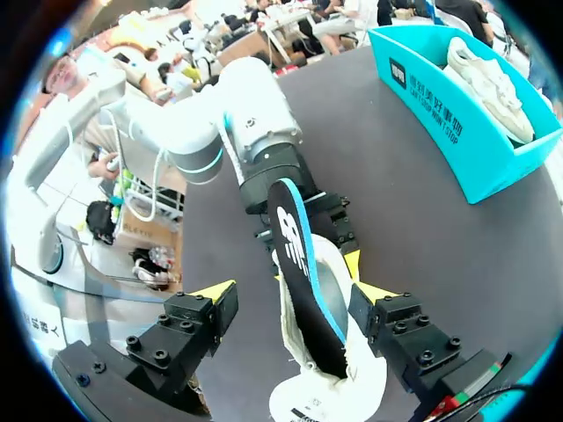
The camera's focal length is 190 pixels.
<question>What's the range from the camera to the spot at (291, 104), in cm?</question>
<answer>42.4cm.</answer>
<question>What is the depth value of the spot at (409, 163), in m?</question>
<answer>0.253m.</answer>
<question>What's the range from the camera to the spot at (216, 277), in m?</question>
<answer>0.358m.</answer>
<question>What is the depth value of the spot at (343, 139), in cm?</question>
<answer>32.2cm.</answer>
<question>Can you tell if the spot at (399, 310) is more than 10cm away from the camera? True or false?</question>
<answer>False.</answer>
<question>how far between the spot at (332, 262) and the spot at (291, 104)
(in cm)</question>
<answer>41.7cm.</answer>
